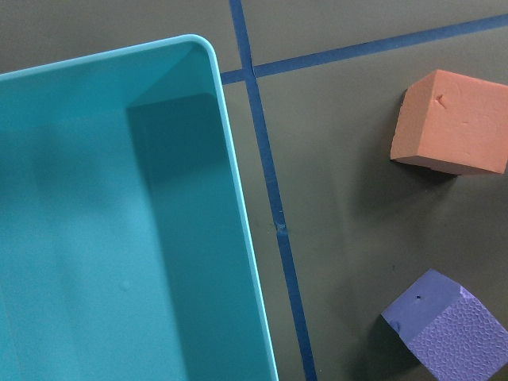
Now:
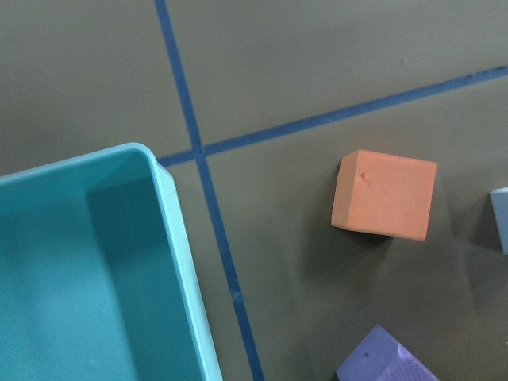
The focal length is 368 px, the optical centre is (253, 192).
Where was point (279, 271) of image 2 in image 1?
[329, 206]
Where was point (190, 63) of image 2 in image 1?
out of view
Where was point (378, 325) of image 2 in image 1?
[431, 269]
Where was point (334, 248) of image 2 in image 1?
[390, 185]
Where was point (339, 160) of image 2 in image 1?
[403, 90]
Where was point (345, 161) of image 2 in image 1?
[413, 88]
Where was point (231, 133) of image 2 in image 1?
[287, 52]
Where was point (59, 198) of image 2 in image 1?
[98, 111]
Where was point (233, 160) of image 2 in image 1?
[288, 82]
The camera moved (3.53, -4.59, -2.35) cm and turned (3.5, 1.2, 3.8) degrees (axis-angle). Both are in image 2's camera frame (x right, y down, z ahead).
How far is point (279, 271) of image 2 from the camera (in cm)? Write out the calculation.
Match in image 1: (329, 206)
Lens distortion: small
Without the rotation = (329, 206) rotated by (-3.5, -1.2, -3.8) degrees = (323, 224)
Parallax in y = 224 - 271 = -47 px
Pixels from centre = 224 - 192 = 32 px
Depth = (focal length * move down - pixels from centre * move ahead) / parallax = (368 * (-4.59) - 32 * (-2.35)) / (-47) = (-1689.12 - (-75.2)) / (-47) = -1613.92 / (-47) = 34.3 cm
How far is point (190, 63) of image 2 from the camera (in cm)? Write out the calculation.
Match in image 1: out of view, so can't triangulate
Depth by eye ≈ 34.2 cm
